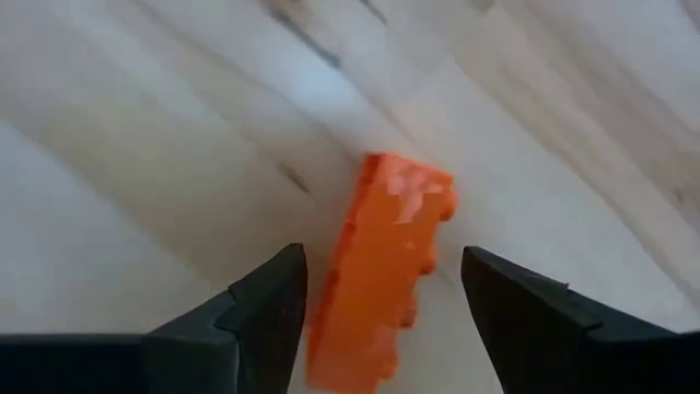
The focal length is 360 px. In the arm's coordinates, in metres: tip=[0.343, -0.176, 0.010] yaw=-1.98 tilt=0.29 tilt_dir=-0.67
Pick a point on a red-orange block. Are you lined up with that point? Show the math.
Red-orange block: pixel (382, 278)
Going straight down, the gripper lands at: (389, 259)
Error right in the image ≈ -0.004 m
Error up in the image ≈ -0.001 m
Image right, in the arm's axes = (cos(yaw), sin(yaw)) = (cos(-1.98), sin(-1.98)) = (-0.398, -0.917)
Image up, in the arm's axes = (-sin(yaw), cos(yaw)) = (0.917, -0.398)
Move = error right × image right + error up × image up = -0.004 × (-0.398, -0.917) + (-0.001) × (0.917, -0.398) = (0.001, 0.004) m
Target = tip + move = (0.343, -0.176) + (0.001, 0.004) = (0.344, -0.172) m
Distance to move = √(0.001² + 0.004²) = 0.004 m
Lined up (within 0.02 m)? 0.004 < 0.02, so yes
